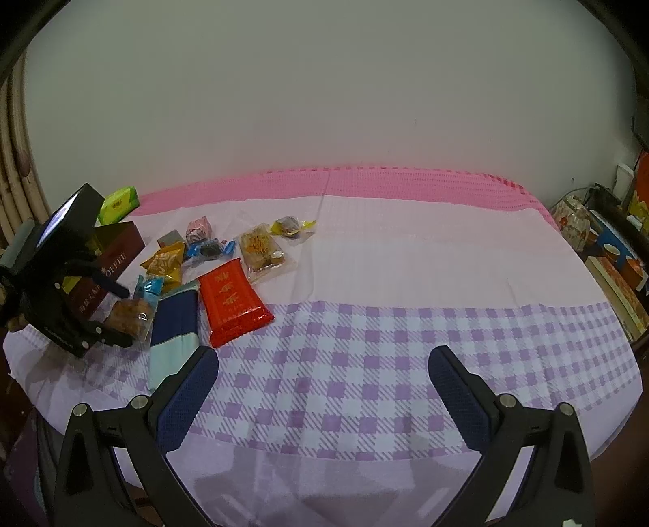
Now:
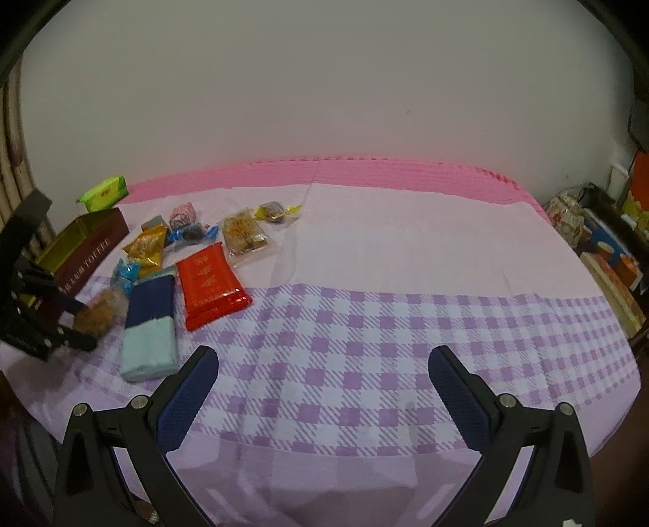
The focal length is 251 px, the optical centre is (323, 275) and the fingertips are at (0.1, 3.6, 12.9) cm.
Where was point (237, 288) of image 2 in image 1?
[258, 305]
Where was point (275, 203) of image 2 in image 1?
[290, 218]
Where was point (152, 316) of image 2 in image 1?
[177, 333]
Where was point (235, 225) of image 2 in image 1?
[253, 241]
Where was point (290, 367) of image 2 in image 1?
[313, 382]
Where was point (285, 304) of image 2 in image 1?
[306, 321]
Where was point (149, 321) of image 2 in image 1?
[175, 338]
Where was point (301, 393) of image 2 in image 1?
[323, 404]
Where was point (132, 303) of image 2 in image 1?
[158, 320]
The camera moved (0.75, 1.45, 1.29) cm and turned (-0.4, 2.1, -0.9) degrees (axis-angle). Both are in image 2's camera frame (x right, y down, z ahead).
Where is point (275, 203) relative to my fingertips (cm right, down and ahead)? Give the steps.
Same point in image 1: (290, 218)
Lens distortion: too large to triangulate
Estimated depth ≈ 30.9 cm
Right of the camera ≈ -6.3 cm
Down from the camera ≈ -9.3 cm
Offset = (right, down, depth) - fingertips = (-6.3, -9.3, 30.9) - (0.1, 3.6, 12.9) = (-6.4, -12.9, 18.0) cm
Is that point where the fingertips would close? no
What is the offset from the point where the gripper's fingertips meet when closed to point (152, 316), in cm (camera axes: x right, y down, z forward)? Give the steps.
Same point in image 1: (177, 333)
Lens distortion: too large to triangulate
Estimated depth ≈ 18.0 cm
Right of the camera ≈ -15.0 cm
Down from the camera ≈ 3.6 cm
Offset = (right, down, depth) - fingertips = (-15.0, 3.6, 18.0) - (0.1, 3.6, 12.9) = (-15.1, 0.0, 5.1) cm
Is that point where the fingertips would close? no
